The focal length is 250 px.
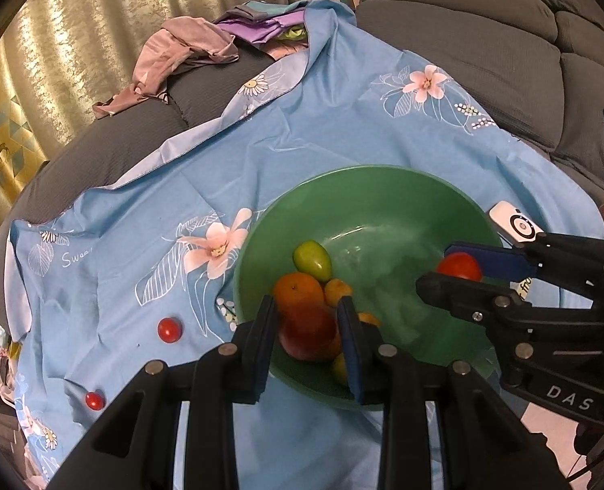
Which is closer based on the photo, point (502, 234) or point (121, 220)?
point (502, 234)

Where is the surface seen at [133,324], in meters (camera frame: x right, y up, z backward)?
(-0.209, -0.099, -0.244)

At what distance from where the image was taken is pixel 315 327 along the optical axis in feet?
0.342

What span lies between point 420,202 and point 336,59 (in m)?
0.507

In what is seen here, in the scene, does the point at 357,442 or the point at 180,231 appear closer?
the point at 357,442

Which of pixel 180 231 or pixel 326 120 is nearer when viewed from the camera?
pixel 180 231

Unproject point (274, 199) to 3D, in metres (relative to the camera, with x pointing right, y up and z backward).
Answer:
(-0.038, 0.062, -0.337)

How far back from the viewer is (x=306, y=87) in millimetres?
493

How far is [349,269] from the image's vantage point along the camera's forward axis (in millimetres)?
244

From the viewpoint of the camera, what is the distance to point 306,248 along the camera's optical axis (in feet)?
0.787

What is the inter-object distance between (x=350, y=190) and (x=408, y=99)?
1.323 ft

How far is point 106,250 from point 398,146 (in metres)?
0.566

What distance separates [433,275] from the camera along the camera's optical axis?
10.9 cm

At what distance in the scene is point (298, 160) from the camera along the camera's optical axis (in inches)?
15.32

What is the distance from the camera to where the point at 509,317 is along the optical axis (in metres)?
0.063

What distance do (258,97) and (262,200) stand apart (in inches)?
11.72

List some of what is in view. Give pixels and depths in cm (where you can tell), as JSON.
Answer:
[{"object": "blue flowered sheet", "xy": [329, 130], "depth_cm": 44.4}, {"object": "grey sofa", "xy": [491, 38]}, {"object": "green bowl", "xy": [390, 203], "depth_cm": 24.0}, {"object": "reddish fruit", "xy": [309, 332], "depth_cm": 10.4}]

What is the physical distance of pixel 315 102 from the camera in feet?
1.662
